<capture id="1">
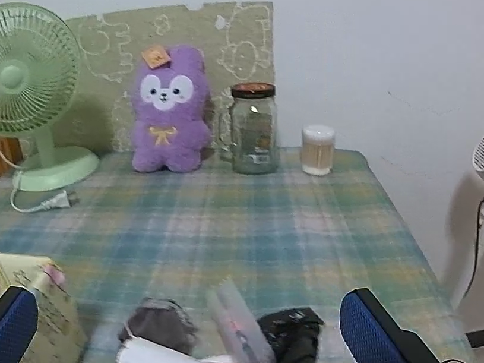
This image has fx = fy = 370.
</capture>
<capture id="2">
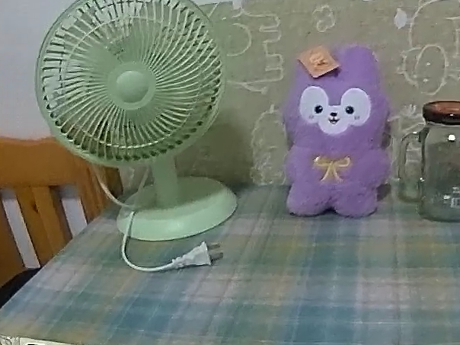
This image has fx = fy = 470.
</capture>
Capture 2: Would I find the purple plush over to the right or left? right
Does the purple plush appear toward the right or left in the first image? left
